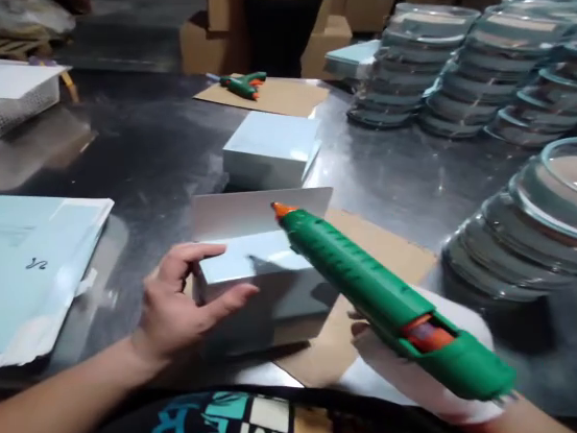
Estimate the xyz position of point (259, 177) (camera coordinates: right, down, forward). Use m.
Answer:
(-0.053, -0.090, 0.570)

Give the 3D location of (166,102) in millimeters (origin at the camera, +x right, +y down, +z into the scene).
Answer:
(-344, -429, 884)

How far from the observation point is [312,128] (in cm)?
60.7

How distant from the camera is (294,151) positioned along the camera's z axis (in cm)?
55.3

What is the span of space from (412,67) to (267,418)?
85.7 centimetres

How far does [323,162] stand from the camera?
74.7cm

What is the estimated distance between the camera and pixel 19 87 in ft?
2.22

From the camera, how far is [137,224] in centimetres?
57.9

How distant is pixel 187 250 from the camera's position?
0.26m

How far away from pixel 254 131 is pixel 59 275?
0.42 m

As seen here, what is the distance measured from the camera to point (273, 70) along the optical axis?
1947 mm

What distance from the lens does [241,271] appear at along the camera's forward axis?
27.3 cm

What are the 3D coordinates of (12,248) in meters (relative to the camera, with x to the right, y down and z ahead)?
(-0.371, 0.058, 0.397)

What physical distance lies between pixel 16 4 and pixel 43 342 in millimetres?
4038

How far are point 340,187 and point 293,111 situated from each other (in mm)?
390

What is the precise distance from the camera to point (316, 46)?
189.3 cm

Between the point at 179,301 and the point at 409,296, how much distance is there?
0.564 feet
